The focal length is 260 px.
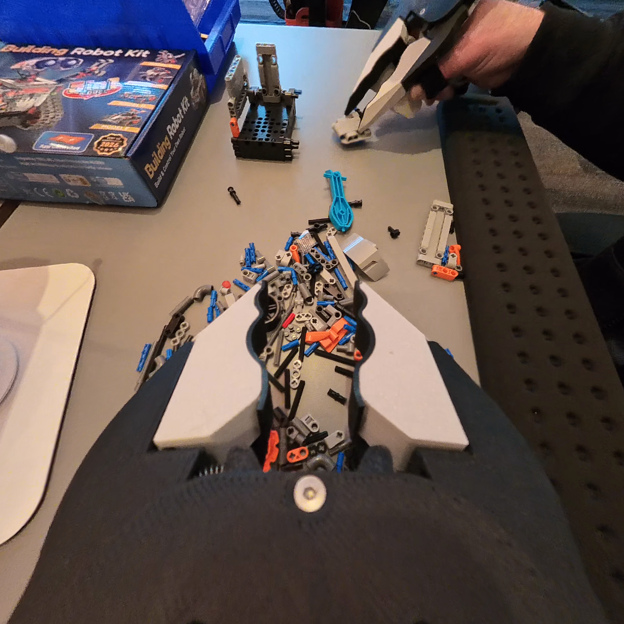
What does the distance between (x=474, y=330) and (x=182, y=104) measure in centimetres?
42.0

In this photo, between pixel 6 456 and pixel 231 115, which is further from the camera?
pixel 231 115

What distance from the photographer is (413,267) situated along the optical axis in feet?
0.877

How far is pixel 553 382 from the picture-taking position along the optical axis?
0.199 metres

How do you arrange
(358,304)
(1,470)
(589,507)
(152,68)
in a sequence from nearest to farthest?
(358,304)
(589,507)
(1,470)
(152,68)

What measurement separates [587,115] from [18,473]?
0.602 meters

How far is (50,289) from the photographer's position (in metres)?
0.251

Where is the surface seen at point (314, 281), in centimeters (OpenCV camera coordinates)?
(0.3, -2.9, 25.6)

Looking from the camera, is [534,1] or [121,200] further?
[534,1]

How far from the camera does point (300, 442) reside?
0.190 meters

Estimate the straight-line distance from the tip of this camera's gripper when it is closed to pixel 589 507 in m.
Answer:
0.224

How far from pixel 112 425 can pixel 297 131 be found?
0.412 meters

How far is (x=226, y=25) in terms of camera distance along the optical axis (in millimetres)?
399

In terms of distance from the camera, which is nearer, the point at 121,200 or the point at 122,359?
the point at 122,359

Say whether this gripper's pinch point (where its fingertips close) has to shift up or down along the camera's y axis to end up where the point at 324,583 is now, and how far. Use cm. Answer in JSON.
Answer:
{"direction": "down", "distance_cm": 5.6}

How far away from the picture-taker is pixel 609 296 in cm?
23.6

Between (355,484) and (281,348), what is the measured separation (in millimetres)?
179

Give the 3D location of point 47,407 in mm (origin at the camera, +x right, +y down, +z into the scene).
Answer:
(-207, 75, 206)

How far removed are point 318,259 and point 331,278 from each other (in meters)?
0.026

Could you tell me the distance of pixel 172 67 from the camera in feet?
1.055

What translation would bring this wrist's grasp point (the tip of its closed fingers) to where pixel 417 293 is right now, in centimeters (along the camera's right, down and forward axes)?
(10.2, -0.2, 10.3)

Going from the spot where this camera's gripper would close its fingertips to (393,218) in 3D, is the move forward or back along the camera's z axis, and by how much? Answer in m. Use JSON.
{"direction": "forward", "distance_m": 0.144}

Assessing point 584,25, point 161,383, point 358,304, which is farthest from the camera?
point 584,25

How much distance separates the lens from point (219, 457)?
0.064 meters

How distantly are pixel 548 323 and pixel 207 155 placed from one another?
41.6 centimetres

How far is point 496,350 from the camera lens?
0.215m

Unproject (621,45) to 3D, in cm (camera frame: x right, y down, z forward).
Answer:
(28.9, -24.9, 24.4)
